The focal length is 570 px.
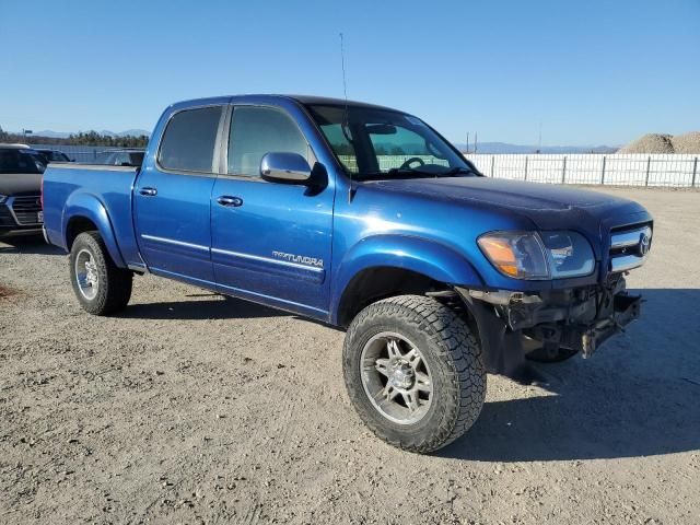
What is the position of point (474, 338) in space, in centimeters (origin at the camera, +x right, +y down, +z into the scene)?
(66, 41, 307)

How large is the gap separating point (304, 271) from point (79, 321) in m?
2.87

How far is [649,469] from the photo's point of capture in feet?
9.85

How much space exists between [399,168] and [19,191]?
7363 millimetres

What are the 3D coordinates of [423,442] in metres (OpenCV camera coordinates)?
(0.39, 0.95, 3.03)

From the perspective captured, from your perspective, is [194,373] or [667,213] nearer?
[194,373]

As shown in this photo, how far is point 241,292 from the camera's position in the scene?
13.8 ft

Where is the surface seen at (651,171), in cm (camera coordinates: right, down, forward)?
(1447, -439, 2759)

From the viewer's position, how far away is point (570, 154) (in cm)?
3045

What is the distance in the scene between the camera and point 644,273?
7.54m

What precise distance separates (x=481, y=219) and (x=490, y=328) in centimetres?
58

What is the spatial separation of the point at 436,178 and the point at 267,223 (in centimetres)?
117

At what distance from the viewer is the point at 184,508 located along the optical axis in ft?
8.52

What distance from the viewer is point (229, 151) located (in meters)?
4.25

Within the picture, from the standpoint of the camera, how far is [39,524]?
2445 millimetres

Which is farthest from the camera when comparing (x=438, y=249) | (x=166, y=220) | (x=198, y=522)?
(x=166, y=220)

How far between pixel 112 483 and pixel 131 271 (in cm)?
301

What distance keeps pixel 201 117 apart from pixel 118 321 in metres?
2.15

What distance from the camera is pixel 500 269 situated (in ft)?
9.32

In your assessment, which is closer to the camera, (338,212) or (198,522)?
(198,522)

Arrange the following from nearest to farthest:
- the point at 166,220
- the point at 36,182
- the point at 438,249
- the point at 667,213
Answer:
the point at 438,249 < the point at 166,220 < the point at 36,182 < the point at 667,213

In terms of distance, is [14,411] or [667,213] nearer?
[14,411]

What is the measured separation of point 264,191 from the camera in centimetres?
383
